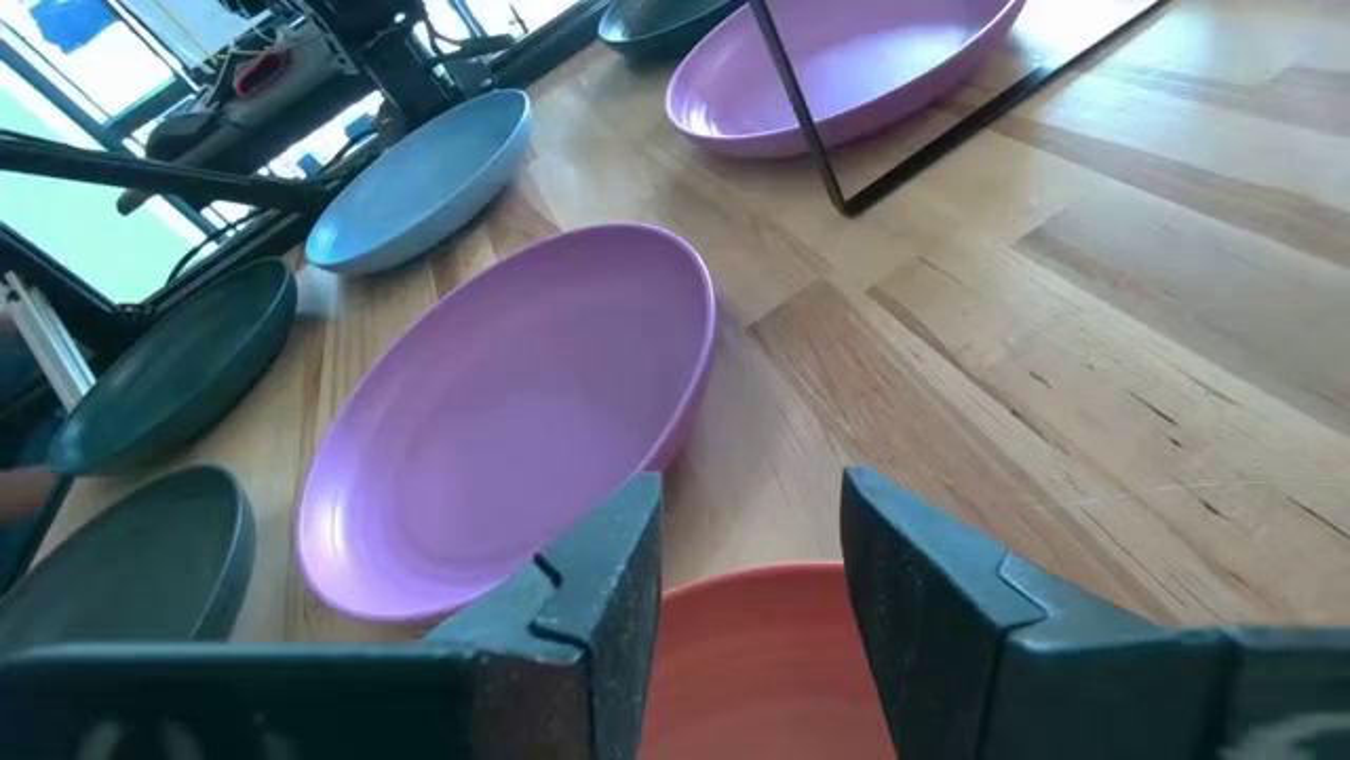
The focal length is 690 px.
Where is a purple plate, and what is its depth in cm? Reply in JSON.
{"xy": [528, 400], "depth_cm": 31.0}
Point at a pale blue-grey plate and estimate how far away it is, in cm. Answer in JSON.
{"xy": [444, 172], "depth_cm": 54.3}
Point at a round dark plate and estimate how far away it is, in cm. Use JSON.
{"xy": [671, 32], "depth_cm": 47.9}
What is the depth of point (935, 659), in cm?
7.3
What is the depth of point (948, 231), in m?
0.264
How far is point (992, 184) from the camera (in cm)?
26.9
